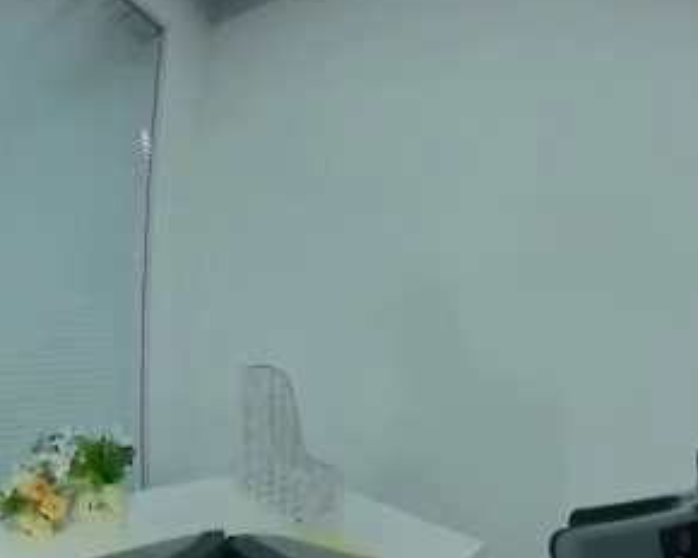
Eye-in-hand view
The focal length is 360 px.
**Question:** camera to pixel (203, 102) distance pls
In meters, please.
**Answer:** 1.527 meters

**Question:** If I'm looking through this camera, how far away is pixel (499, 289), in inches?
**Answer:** 43.5 inches

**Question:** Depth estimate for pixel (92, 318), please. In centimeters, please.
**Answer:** 87.1 centimeters

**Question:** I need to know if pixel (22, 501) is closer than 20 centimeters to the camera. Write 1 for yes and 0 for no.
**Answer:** 0

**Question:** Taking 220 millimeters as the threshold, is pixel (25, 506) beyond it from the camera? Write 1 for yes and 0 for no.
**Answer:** 1

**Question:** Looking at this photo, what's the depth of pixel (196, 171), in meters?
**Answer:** 1.412 meters

